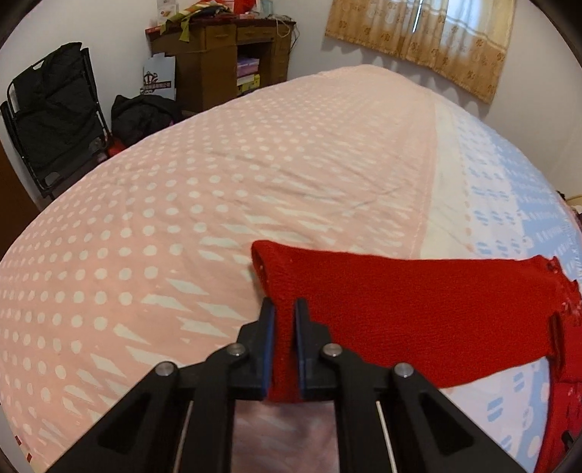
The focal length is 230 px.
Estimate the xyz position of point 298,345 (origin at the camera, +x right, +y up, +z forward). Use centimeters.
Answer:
(0.3, -3.9, 7.6)

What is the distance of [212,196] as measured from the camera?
159 mm

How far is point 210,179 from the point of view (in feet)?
0.558

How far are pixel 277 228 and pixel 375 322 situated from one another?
0.270ft

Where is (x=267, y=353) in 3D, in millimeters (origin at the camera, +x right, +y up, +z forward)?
(-8, -40, 72)

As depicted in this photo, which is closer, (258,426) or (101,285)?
(258,426)

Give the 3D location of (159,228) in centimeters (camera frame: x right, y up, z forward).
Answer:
(-8.7, 0.6, 13.6)

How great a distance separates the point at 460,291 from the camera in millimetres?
132

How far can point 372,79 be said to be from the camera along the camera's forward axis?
0.533m

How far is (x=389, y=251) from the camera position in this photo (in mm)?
154

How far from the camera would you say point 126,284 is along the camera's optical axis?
10.7 cm

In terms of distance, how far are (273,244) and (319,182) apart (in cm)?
7.7

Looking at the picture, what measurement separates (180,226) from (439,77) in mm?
1849

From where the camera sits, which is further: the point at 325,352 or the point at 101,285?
the point at 101,285

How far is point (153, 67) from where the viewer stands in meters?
0.895

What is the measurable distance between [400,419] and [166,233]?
0.152 m

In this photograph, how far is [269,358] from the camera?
7.1 centimetres

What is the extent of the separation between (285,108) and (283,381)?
0.303 m

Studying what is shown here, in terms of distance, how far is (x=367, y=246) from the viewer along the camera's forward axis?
15.3 centimetres

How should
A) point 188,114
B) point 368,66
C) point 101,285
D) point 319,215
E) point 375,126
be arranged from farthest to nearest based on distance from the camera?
point 188,114 → point 368,66 → point 375,126 → point 319,215 → point 101,285

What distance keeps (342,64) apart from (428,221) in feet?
5.911

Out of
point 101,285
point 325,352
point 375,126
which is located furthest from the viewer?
point 375,126
